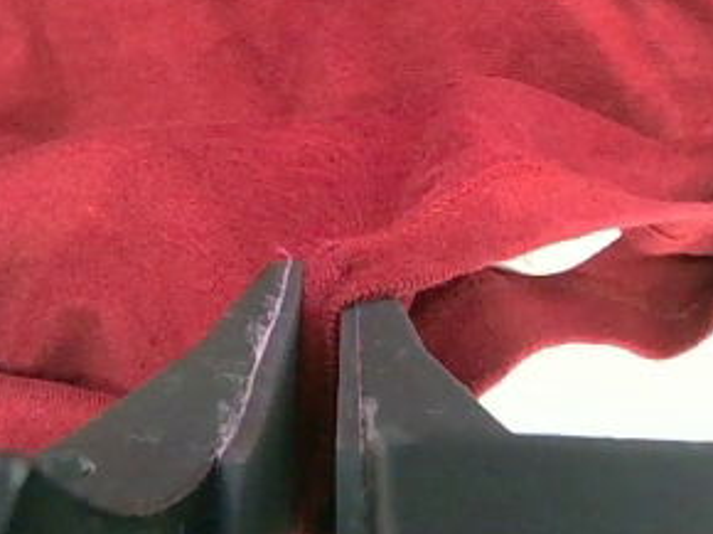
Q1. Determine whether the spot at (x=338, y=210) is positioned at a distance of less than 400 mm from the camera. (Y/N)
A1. Y

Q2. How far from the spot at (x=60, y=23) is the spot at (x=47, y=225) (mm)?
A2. 60 mm

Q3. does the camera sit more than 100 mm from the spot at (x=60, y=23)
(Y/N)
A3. Y

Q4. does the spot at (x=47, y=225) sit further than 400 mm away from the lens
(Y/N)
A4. N

